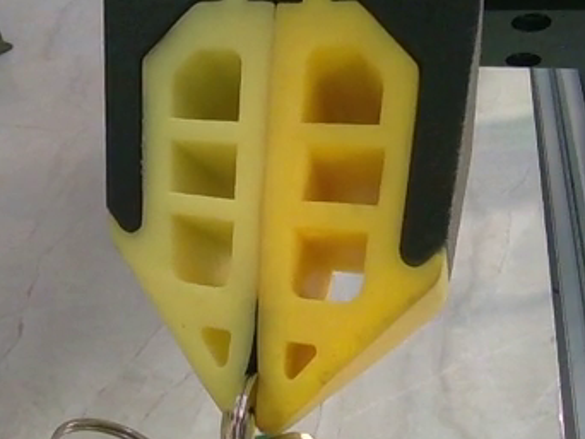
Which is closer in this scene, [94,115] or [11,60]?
[94,115]

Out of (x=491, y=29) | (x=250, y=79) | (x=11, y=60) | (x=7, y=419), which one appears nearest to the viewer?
(x=250, y=79)

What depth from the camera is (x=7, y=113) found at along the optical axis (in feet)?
1.415

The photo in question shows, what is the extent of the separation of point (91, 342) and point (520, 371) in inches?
7.28

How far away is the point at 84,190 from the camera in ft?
1.219

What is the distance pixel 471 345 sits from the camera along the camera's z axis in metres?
0.295

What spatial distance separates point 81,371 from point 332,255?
0.215 metres

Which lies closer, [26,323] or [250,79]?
[250,79]

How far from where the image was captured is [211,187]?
10.5 centimetres

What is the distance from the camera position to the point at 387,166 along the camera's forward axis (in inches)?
3.49

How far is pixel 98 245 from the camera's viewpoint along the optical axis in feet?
1.113

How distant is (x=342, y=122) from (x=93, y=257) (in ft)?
0.850

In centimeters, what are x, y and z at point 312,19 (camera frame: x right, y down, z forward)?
(0.2, -2.6, 8.9)

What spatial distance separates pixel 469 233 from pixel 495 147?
7.7cm

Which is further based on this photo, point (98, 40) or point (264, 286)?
point (98, 40)

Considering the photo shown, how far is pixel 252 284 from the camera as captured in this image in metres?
0.096

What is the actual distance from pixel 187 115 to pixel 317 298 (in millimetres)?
33

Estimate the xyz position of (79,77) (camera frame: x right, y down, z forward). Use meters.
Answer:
(-0.150, -0.100, 0.464)

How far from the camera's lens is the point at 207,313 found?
0.098m

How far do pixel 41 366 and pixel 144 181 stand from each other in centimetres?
21.6

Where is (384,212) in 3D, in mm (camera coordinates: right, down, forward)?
(12, -1, 90)

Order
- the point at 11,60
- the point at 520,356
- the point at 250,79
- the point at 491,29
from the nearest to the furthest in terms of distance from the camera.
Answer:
the point at 250,79 < the point at 491,29 < the point at 520,356 < the point at 11,60

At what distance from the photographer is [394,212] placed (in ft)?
0.293
